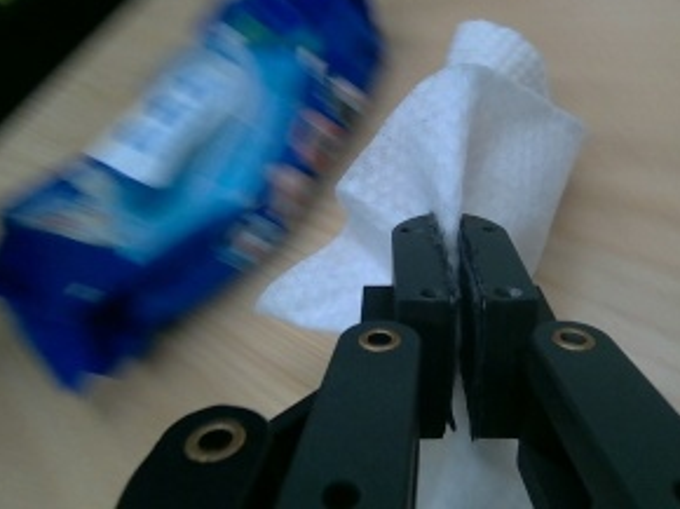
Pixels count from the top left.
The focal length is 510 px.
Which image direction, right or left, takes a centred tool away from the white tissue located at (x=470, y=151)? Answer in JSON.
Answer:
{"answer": "left"}
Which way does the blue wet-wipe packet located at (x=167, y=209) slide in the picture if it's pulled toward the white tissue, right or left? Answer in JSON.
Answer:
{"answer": "right"}
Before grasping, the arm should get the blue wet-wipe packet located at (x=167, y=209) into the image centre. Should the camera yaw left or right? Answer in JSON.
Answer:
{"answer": "left"}
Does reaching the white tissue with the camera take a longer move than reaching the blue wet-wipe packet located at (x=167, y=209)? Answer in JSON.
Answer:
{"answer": "no"}
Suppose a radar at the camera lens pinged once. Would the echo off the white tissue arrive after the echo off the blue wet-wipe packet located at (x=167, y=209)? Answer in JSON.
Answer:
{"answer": "no"}
